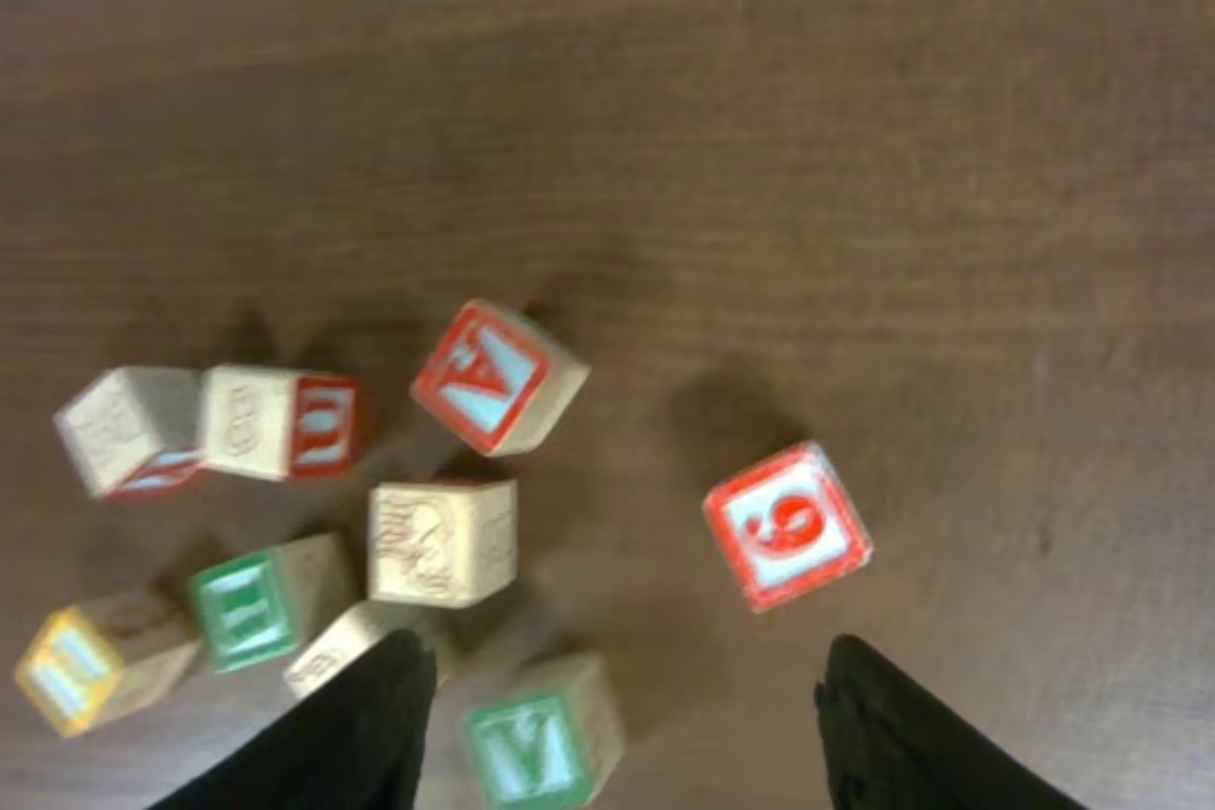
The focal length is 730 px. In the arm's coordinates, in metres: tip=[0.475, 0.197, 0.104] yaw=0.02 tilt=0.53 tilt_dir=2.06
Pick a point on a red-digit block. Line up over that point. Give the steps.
Red-digit block: pixel (795, 541)
Going straight down, the gripper lands at: (726, 542)
Gap right in the picture ~ 0.020 m
Gap up in the picture ~ 0.005 m
Picture right, in the arm's axes = (cos(yaw), sin(yaw)) = (cos(0.02), sin(0.02)) = (1.000, 0.020)
Picture up, in the arm's axes = (-sin(yaw), cos(yaw)) = (-0.020, 1.000)
Move = gap right * picture right + gap up * picture up = 0.020 * (1.000, 0.020) + 0.005 * (-0.020, 1.000) = (0.020, 0.005) m
Target = tip + move = (0.475, 0.197) + (0.020, 0.005) = (0.495, 0.202) m
Length of the move = sqrt(0.020**2 + 0.005**2) = 0.021 m
Lined up already (within 0.02 m)? 0.021 >= 0.02, so no
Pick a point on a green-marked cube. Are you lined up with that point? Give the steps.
Green-marked cube: pixel (545, 739)
Going straight down, the gripper lands at: (726, 542)
Gap right in the picture ~ -0.042 m
Gap up in the picture ~ -0.048 m
Picture right, in the arm's axes = (cos(yaw), sin(yaw)) = (cos(0.02), sin(0.02)) = (1.000, 0.020)
Picture up, in the arm's axes = (-sin(yaw), cos(yaw)) = (-0.020, 1.000)
Move = gap right * picture right + gap up * picture up = -0.042 * (1.000, 0.020) + (-0.048) * (-0.020, 1.000) = (-0.041, -0.049) m
Target = tip + move = (0.475, 0.197) + (-0.041, -0.049) = (0.434, 0.148) m
Length of the move = sqrt((-0.041)**2 + (-0.049)**2) = 0.064 m
Lined up (within 0.02 m)? 0.064 >= 0.02, so no
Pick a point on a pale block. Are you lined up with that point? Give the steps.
Pale block: pixel (439, 525)
Going straight down, the gripper lands at: (726, 542)
Gap right in the picture ~ -0.072 m
Gap up in the picture ~ 0.005 m
Picture right, in the arm's axes = (cos(yaw), sin(yaw)) = (cos(0.02), sin(0.02)) = (1.000, 0.020)
Picture up, in the arm's axes = (-sin(yaw), cos(yaw)) = (-0.020, 1.000)
Move = gap right * picture right + gap up * picture up = -0.072 * (1.000, 0.020) + 0.005 * (-0.020, 1.000) = (-0.072, 0.004) m
Target = tip + move = (0.475, 0.197) + (-0.072, 0.004) = (0.403, 0.201) m
Length of the move = sqrt((-0.072)**2 + 0.004**2) = 0.072 m
Lined up (within 0.02 m)? 0.072 >= 0.02, so no
